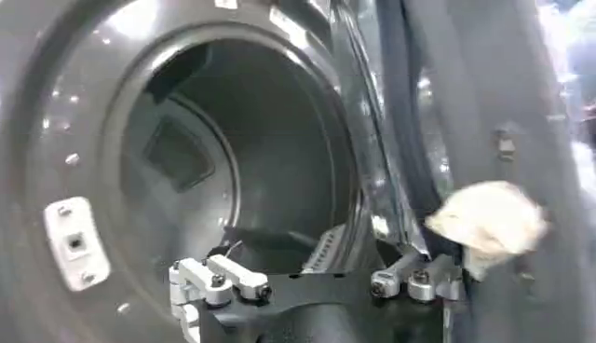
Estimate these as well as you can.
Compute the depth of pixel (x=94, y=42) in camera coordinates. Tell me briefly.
In this image, the depth of pixel (x=94, y=42) is roughly 28.8 cm.
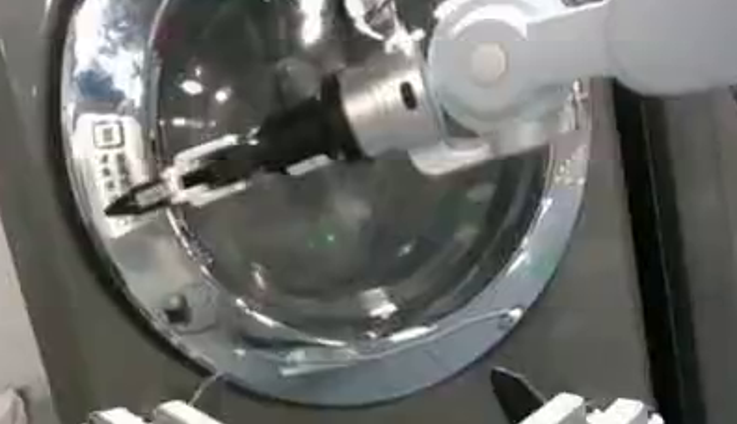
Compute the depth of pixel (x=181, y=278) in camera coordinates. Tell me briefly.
In this image, the depth of pixel (x=181, y=278) is roughly 54.0 cm.
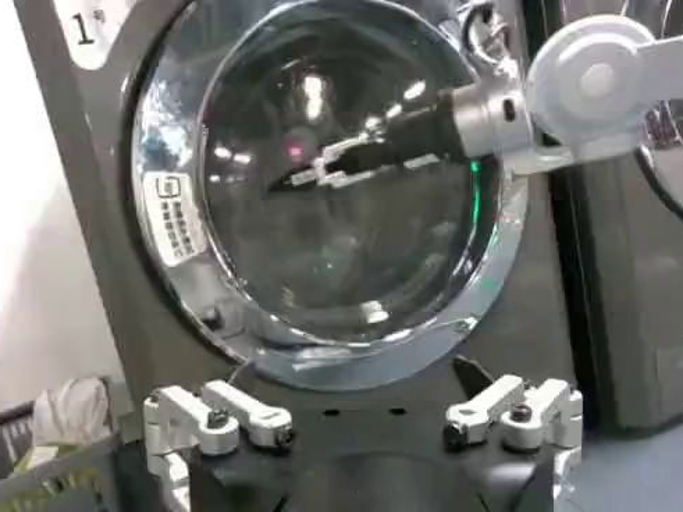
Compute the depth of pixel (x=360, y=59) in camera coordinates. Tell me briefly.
In this image, the depth of pixel (x=360, y=59) is roughly 61.9 cm.
